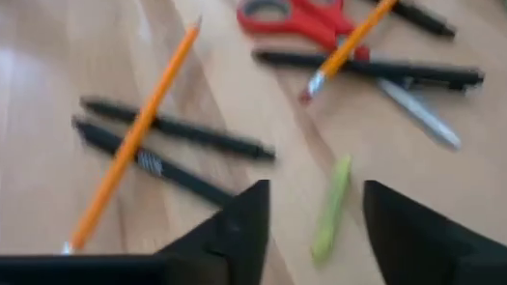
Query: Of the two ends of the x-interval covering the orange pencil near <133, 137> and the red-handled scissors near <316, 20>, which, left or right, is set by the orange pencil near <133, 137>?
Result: left
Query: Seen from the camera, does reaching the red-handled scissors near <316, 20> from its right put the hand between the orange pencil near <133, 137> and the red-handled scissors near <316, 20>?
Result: no
